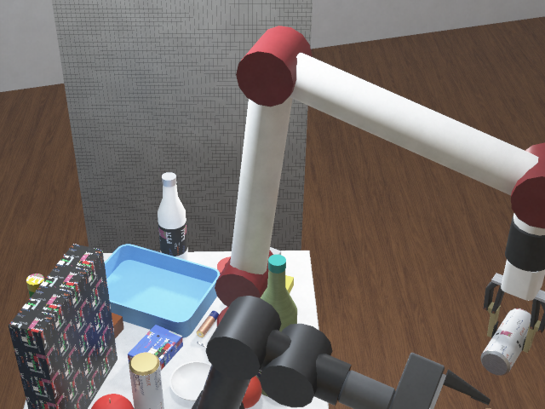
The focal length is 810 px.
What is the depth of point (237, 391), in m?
1.156
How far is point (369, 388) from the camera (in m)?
1.090
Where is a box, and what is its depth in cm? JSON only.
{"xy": [66, 334], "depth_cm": 134.3}
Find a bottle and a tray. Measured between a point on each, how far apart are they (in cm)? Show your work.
Bottle: pixel (172, 220), depth ≈ 172.0 cm
Tray: pixel (159, 289), depth ≈ 174.5 cm
Difference across the image ≈ 15.2 cm
Depth difference = 174.5 - 172.0 = 2.5 cm
Straight-line distance = √(difference across the image² + depth difference²) = √(15.2² + 2.5²) = 15.4 cm
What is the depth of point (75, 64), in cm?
188.7
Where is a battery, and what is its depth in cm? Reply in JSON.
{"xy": [207, 324], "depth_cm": 164.0}
